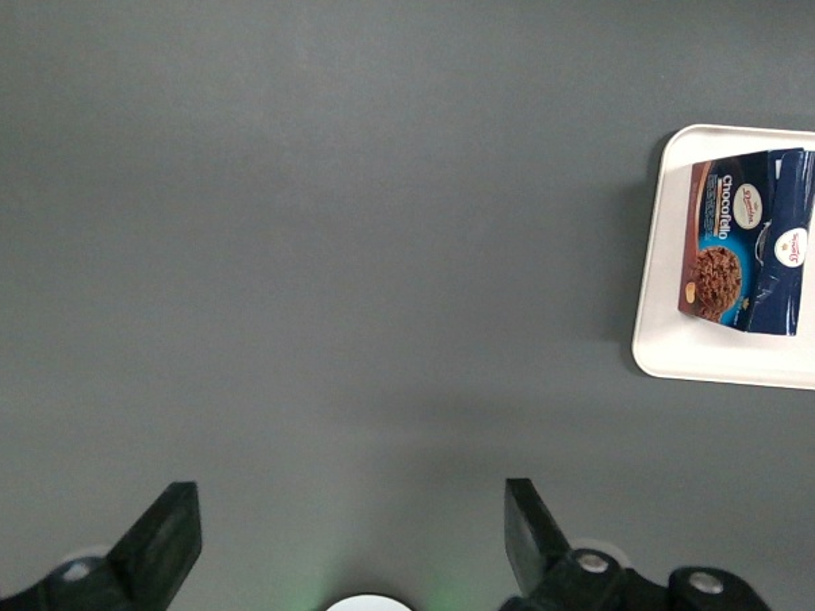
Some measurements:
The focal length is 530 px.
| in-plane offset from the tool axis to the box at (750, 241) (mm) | right by 323 and up by 65 |
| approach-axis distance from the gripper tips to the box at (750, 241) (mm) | 291 |
